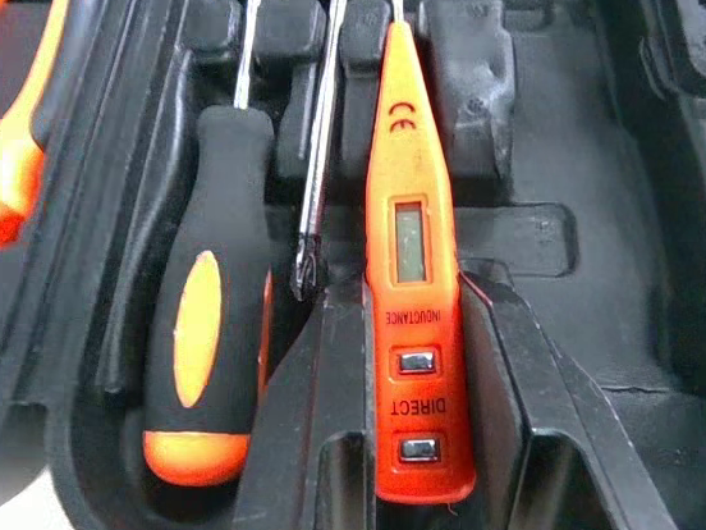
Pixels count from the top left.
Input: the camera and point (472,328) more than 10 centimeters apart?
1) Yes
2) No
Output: 2)
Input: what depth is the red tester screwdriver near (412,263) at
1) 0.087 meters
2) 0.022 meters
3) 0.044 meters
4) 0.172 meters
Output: 1)
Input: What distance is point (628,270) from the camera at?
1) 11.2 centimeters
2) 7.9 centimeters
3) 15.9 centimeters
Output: 1)
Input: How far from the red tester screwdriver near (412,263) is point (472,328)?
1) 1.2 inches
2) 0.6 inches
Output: 2)
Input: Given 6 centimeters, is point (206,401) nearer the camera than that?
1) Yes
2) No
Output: 2)
